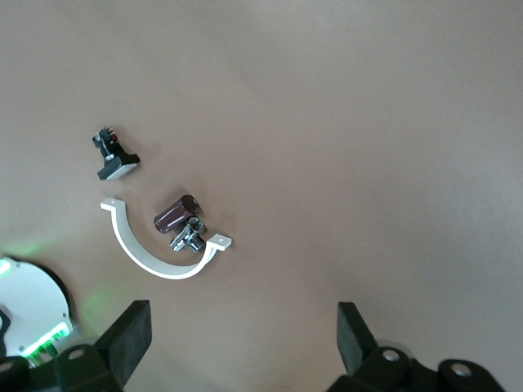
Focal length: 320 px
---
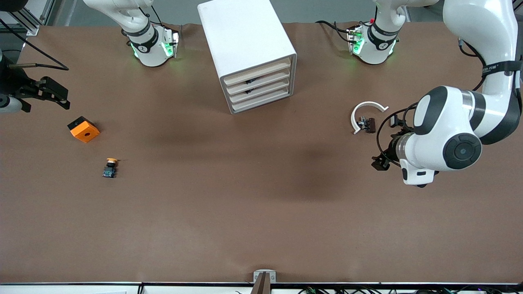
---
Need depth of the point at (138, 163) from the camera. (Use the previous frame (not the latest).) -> 435 millimetres.
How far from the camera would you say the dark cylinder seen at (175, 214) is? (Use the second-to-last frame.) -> 414 millimetres.
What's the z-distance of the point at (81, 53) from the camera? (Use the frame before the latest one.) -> 400 millimetres.
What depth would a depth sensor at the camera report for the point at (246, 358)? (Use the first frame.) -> 507 millimetres.
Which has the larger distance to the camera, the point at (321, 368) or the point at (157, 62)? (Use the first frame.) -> The point at (321, 368).
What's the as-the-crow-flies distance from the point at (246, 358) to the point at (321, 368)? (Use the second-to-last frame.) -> 119 millimetres.
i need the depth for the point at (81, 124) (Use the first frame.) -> 440 millimetres.
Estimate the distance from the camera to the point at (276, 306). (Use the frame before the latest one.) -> 452 millimetres.
